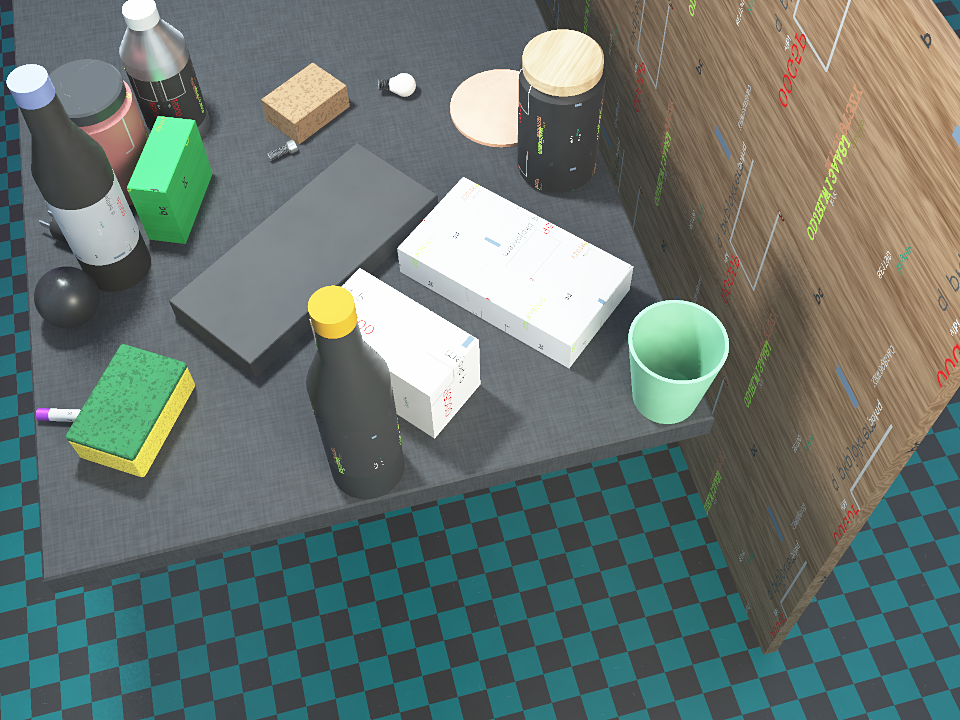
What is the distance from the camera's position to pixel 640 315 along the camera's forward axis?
87.7 centimetres

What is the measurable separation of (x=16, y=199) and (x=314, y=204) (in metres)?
1.324

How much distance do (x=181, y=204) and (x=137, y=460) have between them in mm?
255

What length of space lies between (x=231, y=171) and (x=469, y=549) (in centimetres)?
83.3

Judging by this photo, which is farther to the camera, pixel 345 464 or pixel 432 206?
pixel 432 206

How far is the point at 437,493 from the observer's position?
90.8 cm

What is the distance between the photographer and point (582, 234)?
3.374 feet

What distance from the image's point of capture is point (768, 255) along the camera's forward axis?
127.4 cm

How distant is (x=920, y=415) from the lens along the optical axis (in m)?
1.015

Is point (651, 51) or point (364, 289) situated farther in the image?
point (651, 51)

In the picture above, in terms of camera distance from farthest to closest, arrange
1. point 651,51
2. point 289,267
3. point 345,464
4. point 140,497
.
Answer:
point 651,51 → point 289,267 → point 140,497 → point 345,464

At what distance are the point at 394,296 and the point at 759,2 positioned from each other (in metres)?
0.539

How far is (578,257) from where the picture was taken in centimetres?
96.9

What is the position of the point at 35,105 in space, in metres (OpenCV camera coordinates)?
(-0.332, -0.190, 0.826)

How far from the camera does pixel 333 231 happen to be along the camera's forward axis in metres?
1.004

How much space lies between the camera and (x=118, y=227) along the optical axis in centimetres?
94.5

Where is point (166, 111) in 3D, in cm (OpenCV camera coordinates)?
(-29.8, -23.7, 105.3)
